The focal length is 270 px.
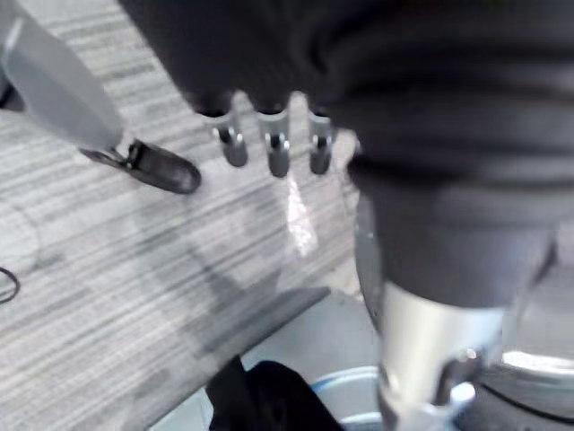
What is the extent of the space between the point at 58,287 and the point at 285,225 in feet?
1.395

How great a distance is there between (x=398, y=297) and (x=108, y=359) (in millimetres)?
607

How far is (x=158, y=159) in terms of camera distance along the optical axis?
0.461 metres

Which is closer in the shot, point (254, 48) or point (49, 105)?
point (254, 48)

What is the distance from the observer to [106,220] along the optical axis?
471 millimetres

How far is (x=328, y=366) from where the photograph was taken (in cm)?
47.7

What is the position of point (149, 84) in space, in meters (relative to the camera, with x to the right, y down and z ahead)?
(-0.255, -0.240, 0.477)

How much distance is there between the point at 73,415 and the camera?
47.6 cm

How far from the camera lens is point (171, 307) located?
53.1 centimetres

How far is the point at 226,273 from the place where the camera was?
0.574 m

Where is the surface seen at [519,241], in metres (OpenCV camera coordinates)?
(0.041, 0.004, 0.049)

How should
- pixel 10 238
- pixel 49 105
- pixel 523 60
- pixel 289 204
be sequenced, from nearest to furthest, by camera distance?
pixel 523 60, pixel 49 105, pixel 10 238, pixel 289 204

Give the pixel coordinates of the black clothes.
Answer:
(269, 395)

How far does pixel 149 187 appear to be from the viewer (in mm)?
496

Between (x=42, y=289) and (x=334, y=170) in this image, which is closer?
(x=42, y=289)

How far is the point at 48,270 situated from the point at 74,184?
0.484 ft

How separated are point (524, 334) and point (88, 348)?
619 mm

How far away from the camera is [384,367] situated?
0.078 meters
